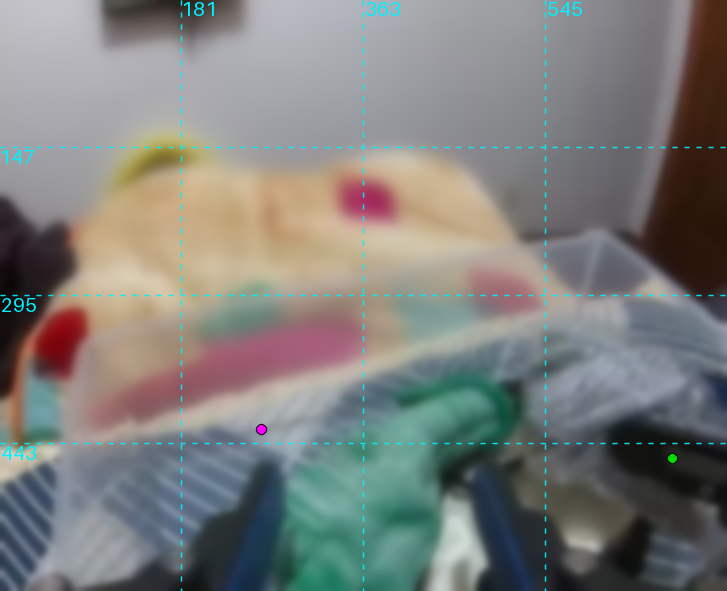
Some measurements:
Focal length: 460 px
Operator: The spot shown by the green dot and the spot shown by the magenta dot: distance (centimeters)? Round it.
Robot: 18 cm
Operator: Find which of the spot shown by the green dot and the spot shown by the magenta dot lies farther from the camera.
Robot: the spot shown by the magenta dot
